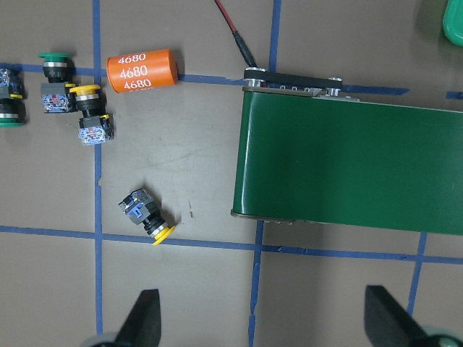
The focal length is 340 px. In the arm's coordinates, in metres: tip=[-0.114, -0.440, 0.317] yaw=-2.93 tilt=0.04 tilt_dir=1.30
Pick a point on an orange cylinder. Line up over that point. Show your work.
Orange cylinder: at (143, 70)
Where the gripper would land: (248, 191)
Offset right in the picture ≈ -0.128 m
Offset up in the picture ≈ 0.150 m
Picture right, in the arm's axes = (cos(yaw), sin(yaw)) = (cos(-2.93), sin(-2.93)) = (-0.978, -0.210)
Picture up, in the arm's axes = (-sin(yaw), cos(yaw)) = (0.210, -0.978)
Move = offset right × picture right + offset up × picture up = -0.128 × (-0.978, -0.210) + 0.150 × (0.210, -0.978) = (0.157, -0.120) m
Target = tip + move = (-0.114, -0.440) + (0.157, -0.120) = (0.043, -0.560) m
Distance to move = √(0.157² + (-0.120)²) = 0.198 m
Lined up before moving (within 0.02 m)? 0.198 ≥ 0.02, so no
